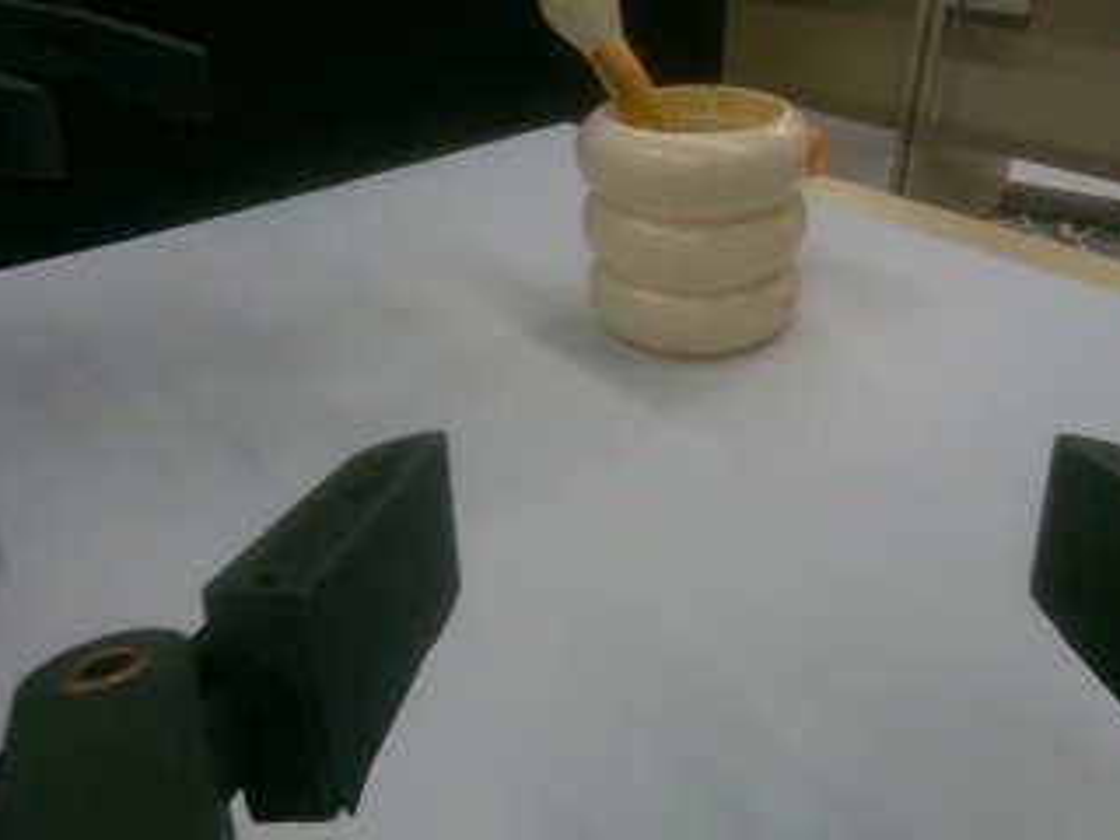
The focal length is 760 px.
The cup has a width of 96 mm.
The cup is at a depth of 308 mm.
